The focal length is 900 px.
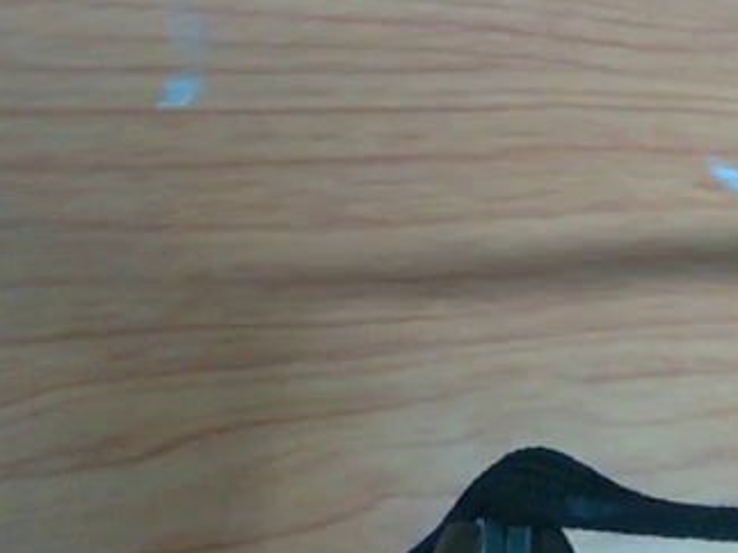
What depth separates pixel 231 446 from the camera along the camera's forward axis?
5.15 inches

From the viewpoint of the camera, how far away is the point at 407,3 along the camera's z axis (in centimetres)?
14.0

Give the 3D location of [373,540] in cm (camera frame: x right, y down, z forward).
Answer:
(0.1, 3.9, 13.3)

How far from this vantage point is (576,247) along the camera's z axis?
0.142 m

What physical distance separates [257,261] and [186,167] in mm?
17

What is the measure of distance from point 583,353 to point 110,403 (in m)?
0.070

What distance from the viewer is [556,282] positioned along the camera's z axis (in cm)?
14.1

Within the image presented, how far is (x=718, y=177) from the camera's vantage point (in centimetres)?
14.7

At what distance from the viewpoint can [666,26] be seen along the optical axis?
14.8 cm

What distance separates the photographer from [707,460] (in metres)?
0.143

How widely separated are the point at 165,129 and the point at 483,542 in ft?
0.255

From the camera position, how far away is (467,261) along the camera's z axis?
139 mm

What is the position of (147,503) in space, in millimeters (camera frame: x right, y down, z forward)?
(-30, 31, 128)

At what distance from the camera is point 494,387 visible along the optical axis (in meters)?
0.138

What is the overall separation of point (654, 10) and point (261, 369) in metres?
0.088

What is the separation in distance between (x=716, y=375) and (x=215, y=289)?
8.2cm

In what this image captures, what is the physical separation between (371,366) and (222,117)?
0.042 m

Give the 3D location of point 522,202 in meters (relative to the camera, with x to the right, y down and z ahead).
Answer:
(0.024, -0.012, 0.141)
